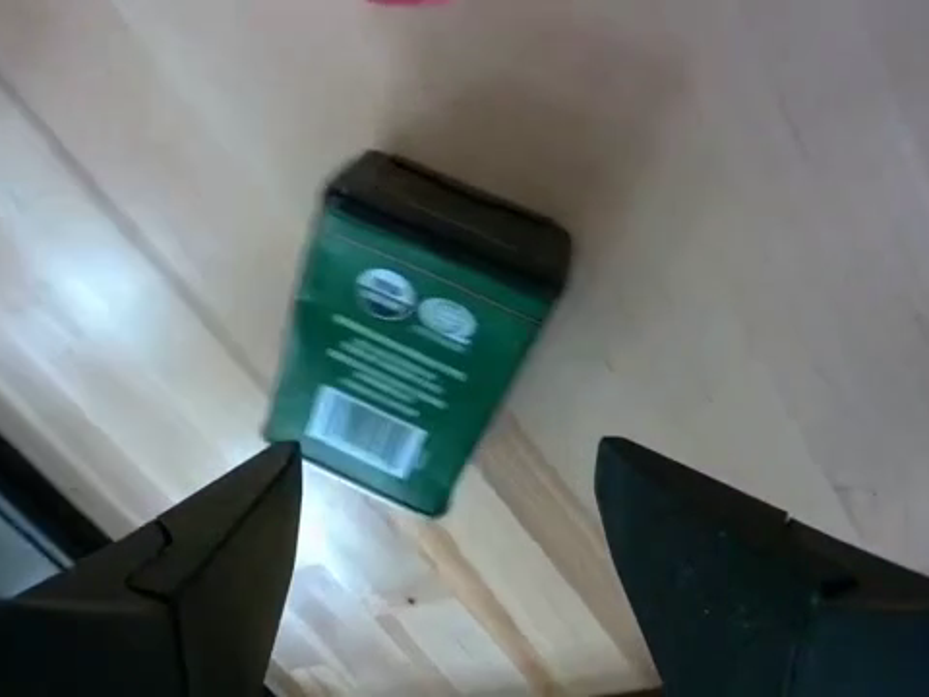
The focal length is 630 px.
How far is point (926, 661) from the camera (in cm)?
4.8
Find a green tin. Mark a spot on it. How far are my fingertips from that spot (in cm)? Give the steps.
Where the fingertips would meet: pixel (450, 464), depth ~ 11.0 cm
Green tin: pixel (417, 332), depth ~ 14.7 cm
Ahead = object depth - fingertip depth = 14.7 - 11.0 = 3.7 cm
Right of the fingertips ~ -0.4 cm
Down from the fingertips ~ -2.4 cm
Total distance = sqrt(ahead**2 + right**2 + down**2) = sqrt(3.7**2 + (-0.4)**2 + (-2.4)**2) = 4.4 cm
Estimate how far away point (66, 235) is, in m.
0.20
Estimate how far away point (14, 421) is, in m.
0.27
